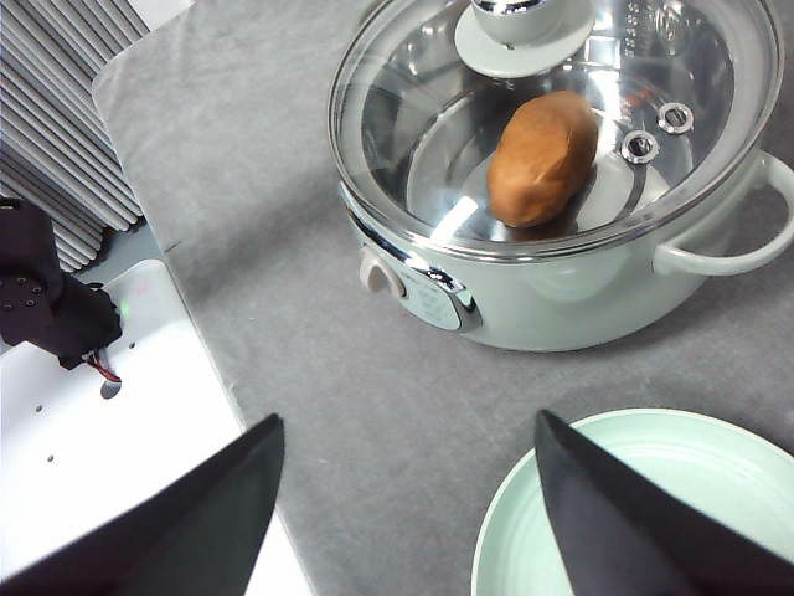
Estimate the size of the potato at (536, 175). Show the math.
True span ≈ 8.9 cm
Opposite edges: (516, 227), (570, 92)
Span in pixels = √((570 − 516)² + (227 − 92)²) = 145 px
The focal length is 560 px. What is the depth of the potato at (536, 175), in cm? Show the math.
Distance = focal length × true span ÷ span in pixels = 560 × 8.9 ÷ 145 = 34.4 cm
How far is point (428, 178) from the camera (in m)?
0.422
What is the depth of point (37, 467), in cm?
45.0
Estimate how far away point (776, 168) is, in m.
0.268
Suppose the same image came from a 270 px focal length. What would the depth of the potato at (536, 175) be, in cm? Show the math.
Distance = focal length × true span ÷ span in pixels = 270 × 8.9 ÷ 145 = 16.6 cm
